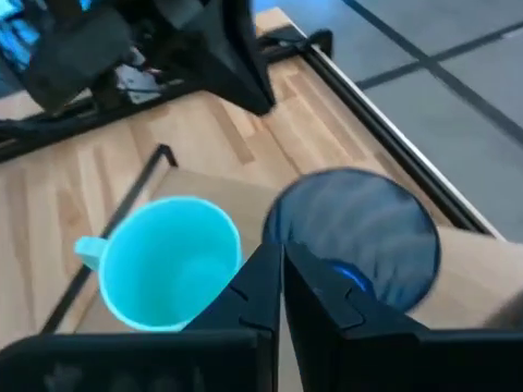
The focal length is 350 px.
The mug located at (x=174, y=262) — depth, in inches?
About 10.6 in.
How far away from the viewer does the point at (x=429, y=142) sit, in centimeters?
About 167.7 cm.
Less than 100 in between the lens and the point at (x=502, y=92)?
Yes
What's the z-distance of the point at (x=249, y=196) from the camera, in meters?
Around 0.340 m.
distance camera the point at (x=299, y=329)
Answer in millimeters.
87 mm from the camera.
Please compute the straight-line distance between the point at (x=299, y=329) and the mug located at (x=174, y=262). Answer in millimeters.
Close to 197 mm.
